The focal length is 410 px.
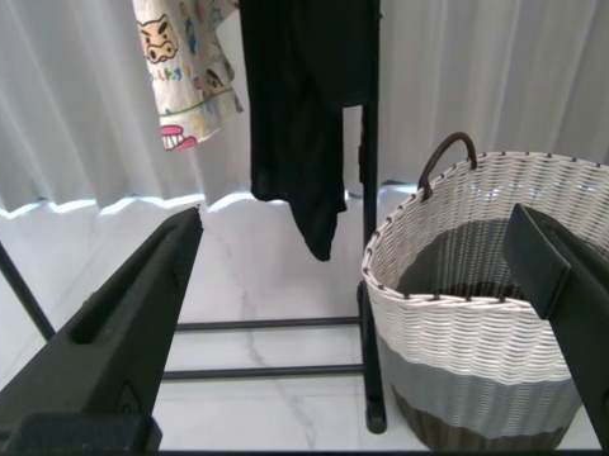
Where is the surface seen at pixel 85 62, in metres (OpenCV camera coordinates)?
(-0.646, -0.490, 1.224)

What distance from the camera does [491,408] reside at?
21.15 inches

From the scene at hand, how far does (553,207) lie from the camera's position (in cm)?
72.8

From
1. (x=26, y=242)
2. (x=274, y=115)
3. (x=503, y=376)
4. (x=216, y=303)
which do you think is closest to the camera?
(x=503, y=376)

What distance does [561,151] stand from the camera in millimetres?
1289

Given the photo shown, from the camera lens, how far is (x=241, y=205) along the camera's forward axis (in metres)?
1.426

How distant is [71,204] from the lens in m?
1.495

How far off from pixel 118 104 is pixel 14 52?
0.300 metres

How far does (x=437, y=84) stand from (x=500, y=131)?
266mm

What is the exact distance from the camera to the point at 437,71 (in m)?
1.190

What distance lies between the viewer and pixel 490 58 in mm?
1151

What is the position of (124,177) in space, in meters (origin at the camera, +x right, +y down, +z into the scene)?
(-0.631, -0.176, 1.462)

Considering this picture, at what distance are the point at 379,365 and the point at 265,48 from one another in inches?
26.22

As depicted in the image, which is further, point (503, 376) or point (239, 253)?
point (239, 253)

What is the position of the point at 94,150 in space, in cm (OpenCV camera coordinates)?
(-69.8, -25.9, 138.2)

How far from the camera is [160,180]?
1.440 meters

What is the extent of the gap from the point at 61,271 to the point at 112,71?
24.20 inches

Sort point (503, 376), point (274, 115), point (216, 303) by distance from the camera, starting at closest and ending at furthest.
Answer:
point (503, 376)
point (274, 115)
point (216, 303)

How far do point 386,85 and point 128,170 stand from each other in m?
0.917

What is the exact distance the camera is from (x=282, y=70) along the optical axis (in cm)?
59.9

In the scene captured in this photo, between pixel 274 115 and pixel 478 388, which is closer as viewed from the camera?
pixel 478 388

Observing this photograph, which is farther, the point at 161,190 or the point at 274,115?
the point at 161,190

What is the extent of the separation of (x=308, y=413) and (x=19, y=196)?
131.7cm
